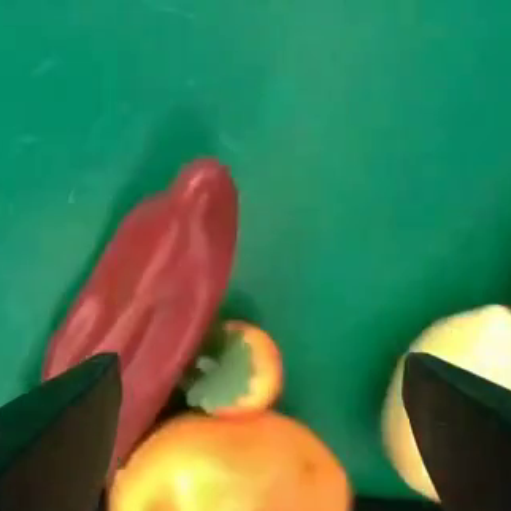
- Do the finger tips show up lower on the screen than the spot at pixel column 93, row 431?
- No.
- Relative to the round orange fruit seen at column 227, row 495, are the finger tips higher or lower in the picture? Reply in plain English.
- The finger tips are higher in the picture.
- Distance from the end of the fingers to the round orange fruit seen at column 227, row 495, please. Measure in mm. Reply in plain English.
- Straight-line range from the fingertips to the round orange fruit seen at column 227, row 495: 67 millimetres.
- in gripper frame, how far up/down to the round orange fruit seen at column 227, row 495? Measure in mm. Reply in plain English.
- The gripper's vertical error to the round orange fruit seen at column 227, row 495, expressed in its own frame, is 59 millimetres down.
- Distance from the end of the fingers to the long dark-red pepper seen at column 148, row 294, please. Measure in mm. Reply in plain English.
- Straight-line range from the fingertips to the long dark-red pepper seen at column 148, row 294: 53 millimetres.
